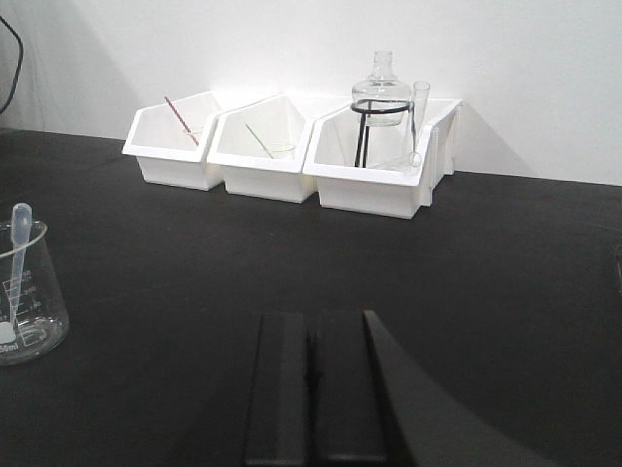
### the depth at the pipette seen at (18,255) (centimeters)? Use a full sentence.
From the lens, the pipette seen at (18,255) is about 36.5 centimetres away.

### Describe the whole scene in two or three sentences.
A wide black surface stretches toward a pale wall, with three white open bins lined up near the back. Two of the bins have thin sticks in them, one red and one green, and the right one has a clear glass vessel on a black stand beside a tall narrow glass piece. A clear beaker with a plastic dropper stands at the left edge, and dark gripper fingers show at the bottom.

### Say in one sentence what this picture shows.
A dark tabletop with a glass beaker holding a plastic dropper on the left and three white open bins with lab-style items along the back.

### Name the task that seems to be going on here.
Handling or sorting lab equipment

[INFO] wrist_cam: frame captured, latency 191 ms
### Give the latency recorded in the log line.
191 ms

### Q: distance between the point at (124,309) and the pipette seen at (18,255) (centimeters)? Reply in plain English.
Straight-line distance, the point at (124,309) to the pipette seen at (18,255): 11.9 centimetres.

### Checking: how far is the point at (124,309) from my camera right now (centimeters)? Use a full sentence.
The picture puts the point at (124,309) at a depth of 46.2 centimetres.

